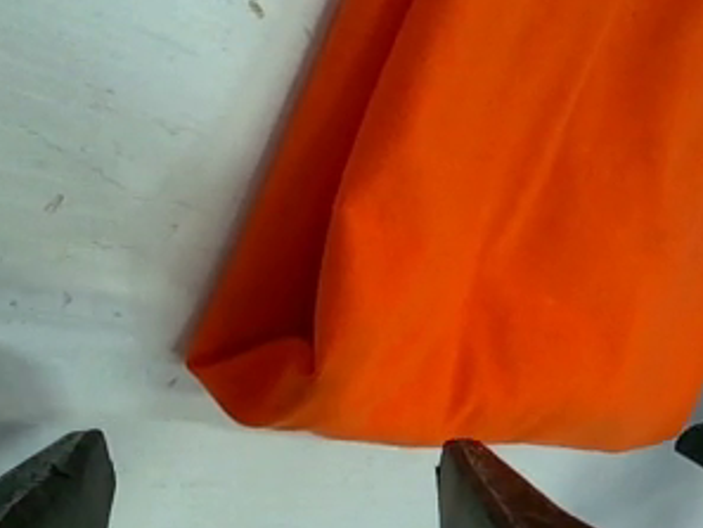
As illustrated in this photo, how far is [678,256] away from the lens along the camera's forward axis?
10.33 inches

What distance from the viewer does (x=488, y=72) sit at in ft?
0.575

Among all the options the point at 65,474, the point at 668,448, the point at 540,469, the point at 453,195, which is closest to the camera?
the point at 65,474

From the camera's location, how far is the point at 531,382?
232 mm

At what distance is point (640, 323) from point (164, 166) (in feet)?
0.524

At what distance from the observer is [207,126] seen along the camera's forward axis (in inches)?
5.90

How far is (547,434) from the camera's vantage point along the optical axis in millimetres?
259

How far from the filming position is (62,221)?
0.138 metres

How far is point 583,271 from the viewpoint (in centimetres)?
23.2

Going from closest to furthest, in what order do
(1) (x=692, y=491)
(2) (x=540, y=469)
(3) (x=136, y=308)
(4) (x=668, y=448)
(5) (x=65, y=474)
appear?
1. (5) (x=65, y=474)
2. (3) (x=136, y=308)
3. (2) (x=540, y=469)
4. (4) (x=668, y=448)
5. (1) (x=692, y=491)

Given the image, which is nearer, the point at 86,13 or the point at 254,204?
the point at 86,13

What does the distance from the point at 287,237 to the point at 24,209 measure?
1.96 inches

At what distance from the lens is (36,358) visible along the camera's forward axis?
145 mm

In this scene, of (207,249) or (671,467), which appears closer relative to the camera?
(207,249)

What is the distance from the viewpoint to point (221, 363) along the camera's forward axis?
165 millimetres

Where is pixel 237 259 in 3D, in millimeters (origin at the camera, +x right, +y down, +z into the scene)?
(-20, -1, 165)

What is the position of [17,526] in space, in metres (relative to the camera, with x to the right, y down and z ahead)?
(-0.038, 0.029, 0.100)

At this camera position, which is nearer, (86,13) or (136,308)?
(86,13)

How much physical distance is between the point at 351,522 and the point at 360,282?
4.07 inches

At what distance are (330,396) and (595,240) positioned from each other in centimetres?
9.6

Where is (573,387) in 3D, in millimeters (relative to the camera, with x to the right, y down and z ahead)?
(59, 33, 247)

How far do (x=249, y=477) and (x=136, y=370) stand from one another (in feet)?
0.161

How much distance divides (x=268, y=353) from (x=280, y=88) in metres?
0.046
